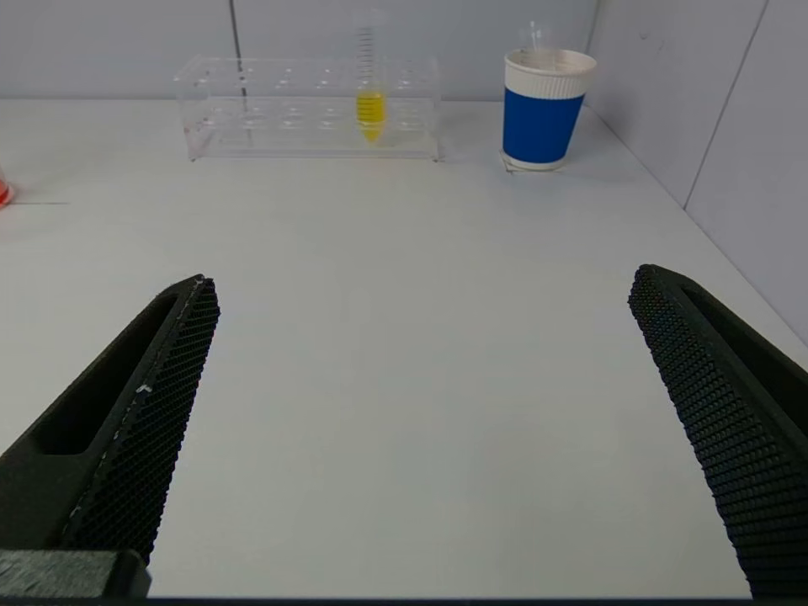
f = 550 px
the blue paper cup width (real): 6 centimeters
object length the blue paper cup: 11 centimeters
